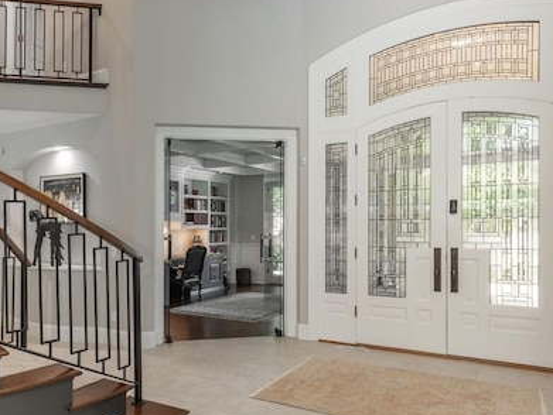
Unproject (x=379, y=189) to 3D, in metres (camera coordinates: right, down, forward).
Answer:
(1.13, -0.19, 5.60)

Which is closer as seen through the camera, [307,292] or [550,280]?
[550,280]

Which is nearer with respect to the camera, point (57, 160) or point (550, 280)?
point (550, 280)

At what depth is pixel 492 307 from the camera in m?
5.01

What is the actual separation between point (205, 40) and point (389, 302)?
3657 millimetres

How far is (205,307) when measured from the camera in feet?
26.5

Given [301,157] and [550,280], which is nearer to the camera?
[550,280]

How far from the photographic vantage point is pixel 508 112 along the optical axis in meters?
5.04

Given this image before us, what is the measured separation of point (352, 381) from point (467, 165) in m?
2.51

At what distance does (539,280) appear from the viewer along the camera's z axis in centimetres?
486

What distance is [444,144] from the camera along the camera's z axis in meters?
5.26

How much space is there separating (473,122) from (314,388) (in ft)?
10.3

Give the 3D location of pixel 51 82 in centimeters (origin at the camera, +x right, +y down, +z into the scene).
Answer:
(-253, -141, 516)

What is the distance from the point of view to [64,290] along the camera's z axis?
5451 millimetres

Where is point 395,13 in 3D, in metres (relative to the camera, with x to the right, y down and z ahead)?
(1.26, -2.10, 5.51)

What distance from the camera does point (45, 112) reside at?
17.0ft

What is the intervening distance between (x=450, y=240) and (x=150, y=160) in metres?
3.33

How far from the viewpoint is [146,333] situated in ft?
17.1

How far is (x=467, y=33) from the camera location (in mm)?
5228

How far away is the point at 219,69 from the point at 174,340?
10.7ft

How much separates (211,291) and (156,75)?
5.83 m
